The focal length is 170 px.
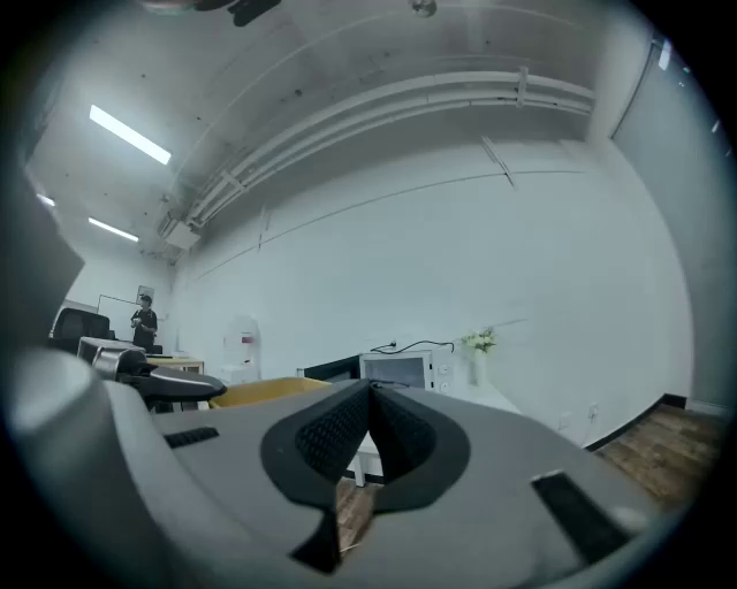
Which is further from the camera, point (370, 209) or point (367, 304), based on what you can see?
point (370, 209)

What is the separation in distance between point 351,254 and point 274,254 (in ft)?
3.164

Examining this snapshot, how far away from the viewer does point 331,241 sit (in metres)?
1.493

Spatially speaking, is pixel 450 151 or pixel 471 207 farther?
pixel 450 151

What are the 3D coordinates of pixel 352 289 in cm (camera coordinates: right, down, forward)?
(-12.4, -1.1, 130.5)

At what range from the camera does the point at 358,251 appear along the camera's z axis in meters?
1.366

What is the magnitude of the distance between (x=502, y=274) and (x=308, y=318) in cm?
147.4

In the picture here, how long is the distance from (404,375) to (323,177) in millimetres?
2118

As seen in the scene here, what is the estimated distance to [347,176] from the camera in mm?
1642

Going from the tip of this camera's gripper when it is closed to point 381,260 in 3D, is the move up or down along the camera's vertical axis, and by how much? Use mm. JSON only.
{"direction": "up", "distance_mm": 278}

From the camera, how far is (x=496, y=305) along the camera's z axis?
0.939 meters

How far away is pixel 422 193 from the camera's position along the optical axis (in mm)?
1290

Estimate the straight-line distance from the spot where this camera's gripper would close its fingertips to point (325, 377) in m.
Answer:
0.559

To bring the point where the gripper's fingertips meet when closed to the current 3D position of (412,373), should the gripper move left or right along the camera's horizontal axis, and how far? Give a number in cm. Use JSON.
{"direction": "right", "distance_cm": 21.0}

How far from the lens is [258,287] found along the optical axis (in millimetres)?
1724

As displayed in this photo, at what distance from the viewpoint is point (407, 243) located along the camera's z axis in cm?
123.8

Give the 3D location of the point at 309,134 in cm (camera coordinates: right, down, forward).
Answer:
(-59.5, -155.0, 132.2)

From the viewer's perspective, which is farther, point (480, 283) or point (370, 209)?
point (370, 209)

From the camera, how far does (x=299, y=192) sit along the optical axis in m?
1.860

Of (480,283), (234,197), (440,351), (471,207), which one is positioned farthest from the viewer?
(234,197)

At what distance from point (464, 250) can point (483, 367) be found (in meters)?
0.747

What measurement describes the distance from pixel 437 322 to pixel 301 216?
1682 millimetres

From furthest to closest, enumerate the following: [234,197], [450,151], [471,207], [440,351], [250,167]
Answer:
1. [234,197]
2. [250,167]
3. [450,151]
4. [471,207]
5. [440,351]

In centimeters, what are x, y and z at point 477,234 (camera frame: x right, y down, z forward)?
(75.2, -39.6, 107.1)

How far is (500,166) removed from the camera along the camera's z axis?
1096 mm

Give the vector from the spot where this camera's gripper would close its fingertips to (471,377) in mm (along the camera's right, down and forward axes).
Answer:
(615, 467, 781)

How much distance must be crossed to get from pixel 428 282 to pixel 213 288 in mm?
3008
